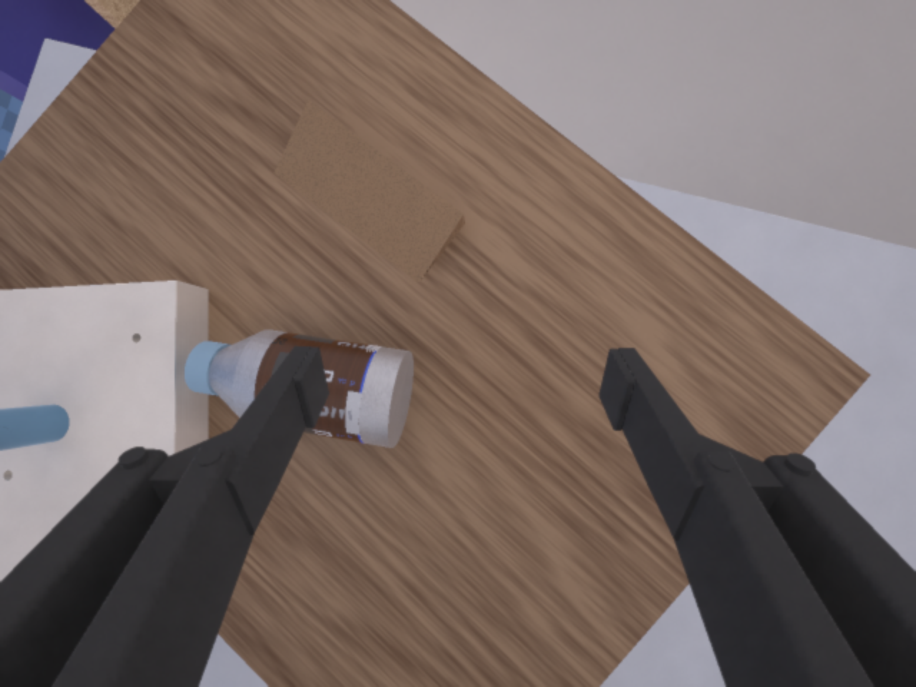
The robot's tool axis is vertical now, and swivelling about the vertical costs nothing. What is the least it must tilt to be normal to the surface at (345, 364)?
~35°

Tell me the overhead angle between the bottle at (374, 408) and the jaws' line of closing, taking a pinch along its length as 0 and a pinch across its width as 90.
~8°

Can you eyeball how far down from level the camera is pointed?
~85°

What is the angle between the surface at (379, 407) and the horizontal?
~6°

